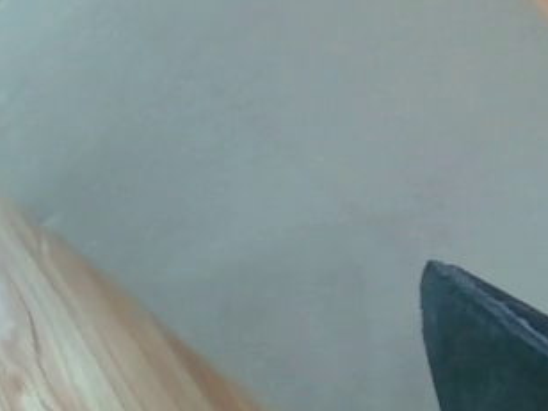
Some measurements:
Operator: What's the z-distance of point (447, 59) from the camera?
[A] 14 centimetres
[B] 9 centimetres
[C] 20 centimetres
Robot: C
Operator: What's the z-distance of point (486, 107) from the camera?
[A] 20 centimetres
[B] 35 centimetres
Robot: A
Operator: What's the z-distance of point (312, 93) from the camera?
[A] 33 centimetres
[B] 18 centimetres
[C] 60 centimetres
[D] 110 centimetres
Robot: B
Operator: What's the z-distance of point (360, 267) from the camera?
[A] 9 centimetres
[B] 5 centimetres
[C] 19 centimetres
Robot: C
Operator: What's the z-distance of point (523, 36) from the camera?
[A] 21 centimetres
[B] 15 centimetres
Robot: A
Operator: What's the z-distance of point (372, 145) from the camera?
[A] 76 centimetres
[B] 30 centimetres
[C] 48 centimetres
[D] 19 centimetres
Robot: D
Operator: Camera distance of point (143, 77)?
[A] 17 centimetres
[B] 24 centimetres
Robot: A
